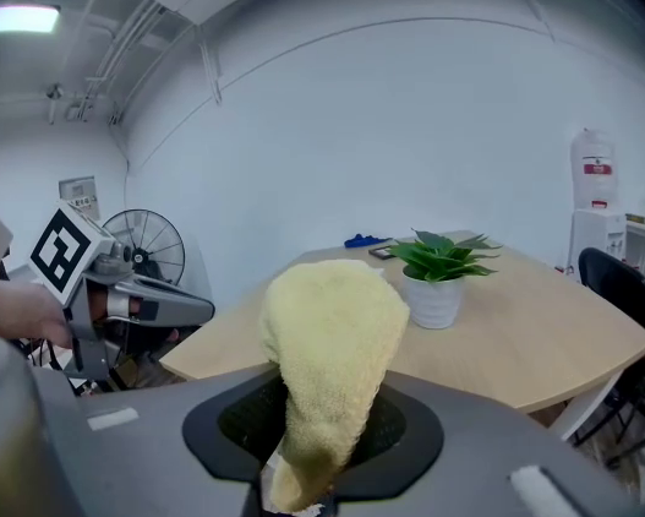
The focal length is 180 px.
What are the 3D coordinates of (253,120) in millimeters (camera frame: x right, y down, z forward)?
(-455, -944, 1064)

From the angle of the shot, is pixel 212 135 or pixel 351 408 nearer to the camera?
pixel 351 408

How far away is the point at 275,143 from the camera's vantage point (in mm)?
1078

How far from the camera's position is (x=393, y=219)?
1.034 meters

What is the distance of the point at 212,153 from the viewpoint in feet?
3.981

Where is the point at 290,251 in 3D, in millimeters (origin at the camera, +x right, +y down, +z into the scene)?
(-220, -48, 1269)

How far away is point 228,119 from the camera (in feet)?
3.615

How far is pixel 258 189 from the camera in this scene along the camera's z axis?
119.9 centimetres

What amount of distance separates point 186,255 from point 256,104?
58.52 inches

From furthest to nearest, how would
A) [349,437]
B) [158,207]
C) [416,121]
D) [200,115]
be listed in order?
1. [158,207]
2. [200,115]
3. [416,121]
4. [349,437]

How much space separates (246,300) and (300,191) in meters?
0.795

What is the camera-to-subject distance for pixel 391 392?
0.065 meters

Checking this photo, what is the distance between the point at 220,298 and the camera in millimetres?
1621

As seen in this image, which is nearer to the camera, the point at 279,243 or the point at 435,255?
the point at 435,255

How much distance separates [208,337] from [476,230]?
4.387 ft

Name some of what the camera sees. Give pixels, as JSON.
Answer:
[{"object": "cloth", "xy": [337, 335]}]

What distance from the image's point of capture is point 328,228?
1152 millimetres

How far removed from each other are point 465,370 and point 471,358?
0.026 metres
